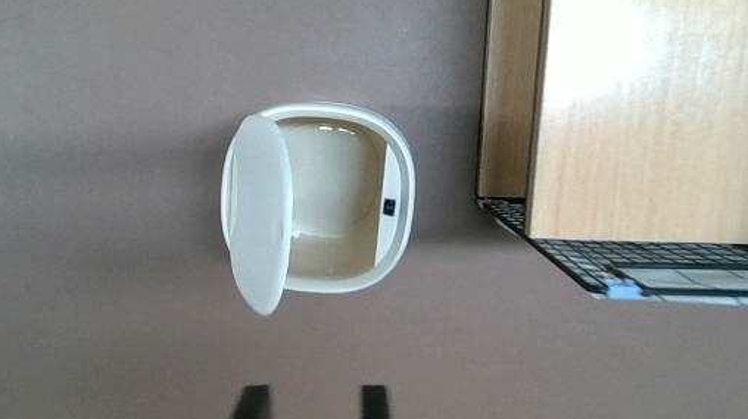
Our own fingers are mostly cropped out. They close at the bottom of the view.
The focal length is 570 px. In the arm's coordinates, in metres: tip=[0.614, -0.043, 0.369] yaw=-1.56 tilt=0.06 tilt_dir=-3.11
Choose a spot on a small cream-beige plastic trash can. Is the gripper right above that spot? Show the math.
Small cream-beige plastic trash can: pixel (320, 203)
Spot straight below the gripper: (345, 191)
Offset right in the image ≈ -0.023 m
Offset up in the image ≈ -0.011 m
Image right, in the arm's axes = (cos(yaw), sin(yaw)) = (cos(-1.56), sin(-1.56)) = (0.011, -1.000)
Image up, in the arm's axes = (-sin(yaw), cos(yaw)) = (1.000, 0.011)
Move = offset right × image right + offset up × image up = -0.023 × (0.011, -1.000) + (-0.011) × (1.000, 0.011) = (-0.011, 0.023) m
New position = tip + move = (0.614, -0.043) + (-0.011, 0.023) = (0.603, -0.020) m
Distance to move = √((-0.011)² + 0.023²) = 0.025 m
Lined up (within 0.02 m)? 0.025 ≥ 0.02, so no
